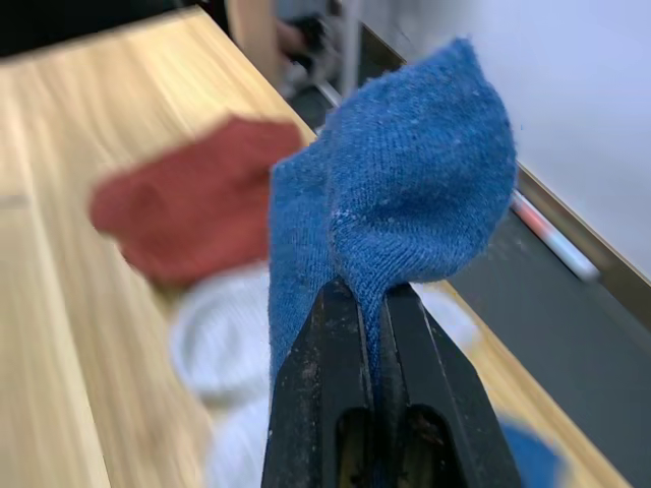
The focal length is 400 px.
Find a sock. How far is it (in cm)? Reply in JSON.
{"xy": [399, 193], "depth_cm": 9.1}
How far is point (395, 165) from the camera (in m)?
0.090
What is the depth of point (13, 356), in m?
0.256
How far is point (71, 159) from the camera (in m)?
0.359
